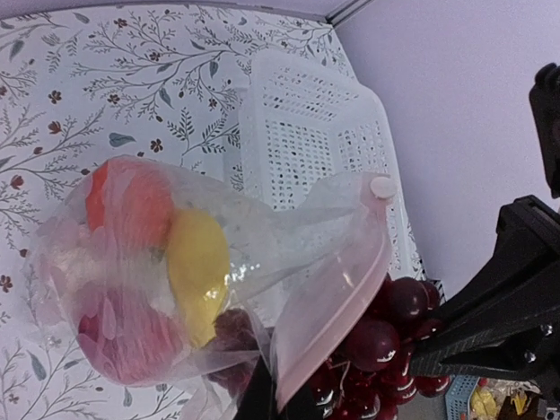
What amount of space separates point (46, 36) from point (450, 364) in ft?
1.596

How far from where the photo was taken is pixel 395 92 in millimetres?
647

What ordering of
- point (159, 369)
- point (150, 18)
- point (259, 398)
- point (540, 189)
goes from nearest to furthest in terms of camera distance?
point (259, 398)
point (159, 369)
point (150, 18)
point (540, 189)

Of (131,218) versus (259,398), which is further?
(131,218)

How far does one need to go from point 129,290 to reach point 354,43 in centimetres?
72.9

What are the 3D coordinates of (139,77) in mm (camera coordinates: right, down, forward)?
(-180, -169, 339)

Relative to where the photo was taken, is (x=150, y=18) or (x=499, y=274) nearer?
(x=499, y=274)

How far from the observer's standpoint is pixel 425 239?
721 mm

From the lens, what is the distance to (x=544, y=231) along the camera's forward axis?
0.105 metres

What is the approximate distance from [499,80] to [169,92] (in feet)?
1.986

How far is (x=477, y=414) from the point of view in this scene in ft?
2.067

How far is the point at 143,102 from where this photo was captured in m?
0.339

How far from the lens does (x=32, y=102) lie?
25.3 cm

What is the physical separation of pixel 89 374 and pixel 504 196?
77.5cm

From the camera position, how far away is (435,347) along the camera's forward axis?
98 millimetres

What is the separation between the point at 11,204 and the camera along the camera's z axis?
23.0 cm

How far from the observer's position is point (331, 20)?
659 mm

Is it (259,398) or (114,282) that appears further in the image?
(114,282)

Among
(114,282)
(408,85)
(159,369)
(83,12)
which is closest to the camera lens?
(159,369)

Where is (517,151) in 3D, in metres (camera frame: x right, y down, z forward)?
(0.487, -0.118, 0.490)

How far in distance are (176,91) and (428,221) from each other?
633 millimetres

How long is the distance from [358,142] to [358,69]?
0.301 m

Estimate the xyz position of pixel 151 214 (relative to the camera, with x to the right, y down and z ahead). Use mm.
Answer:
(-91, 3, 204)
